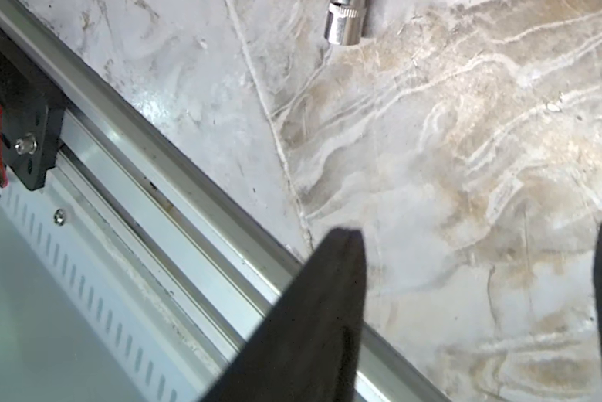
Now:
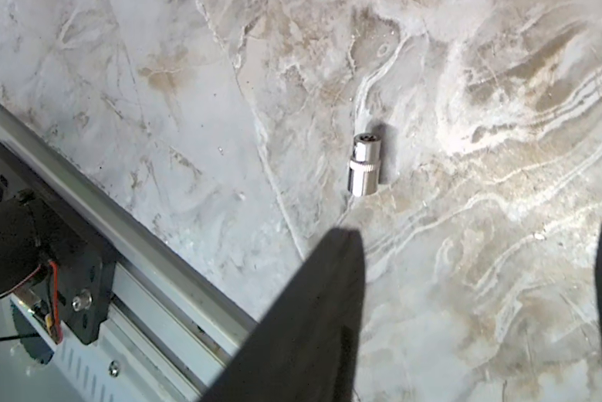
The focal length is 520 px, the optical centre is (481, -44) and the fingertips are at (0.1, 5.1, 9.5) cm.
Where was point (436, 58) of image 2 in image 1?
out of view
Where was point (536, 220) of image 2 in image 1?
[552, 88]
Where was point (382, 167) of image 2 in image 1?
[367, 17]
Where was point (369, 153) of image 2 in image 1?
out of view
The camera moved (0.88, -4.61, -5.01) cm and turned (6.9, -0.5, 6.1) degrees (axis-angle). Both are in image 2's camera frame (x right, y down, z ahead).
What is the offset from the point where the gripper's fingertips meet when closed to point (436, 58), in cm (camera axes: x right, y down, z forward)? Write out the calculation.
Same point in image 1: out of view, so can't triangulate
Estimated depth ~ 26.2 cm
Right of the camera ~ -2.3 cm
Down from the camera ~ 4.8 cm
Offset = (right, down, depth) - fingertips = (-2.3, 4.8, 26.2) - (0.1, 5.1, 9.5) = (-2.4, -0.3, 16.7) cm
Would closing now pinch that exact spot? no
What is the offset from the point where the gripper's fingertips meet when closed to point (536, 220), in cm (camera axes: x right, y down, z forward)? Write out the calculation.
Same point in image 1: (552, 88)
Lens distortion: small, but non-square pixels can throw off triangulation
Estimated depth ~ 23.5 cm
Right of the camera ~ 2.5 cm
Down from the camera ~ 11.1 cm
Offset = (right, down, depth) - fingertips = (2.5, 11.1, 23.5) - (0.1, 5.1, 9.5) = (2.4, 6.0, 14.0) cm
Would closing now pinch that exact spot? no
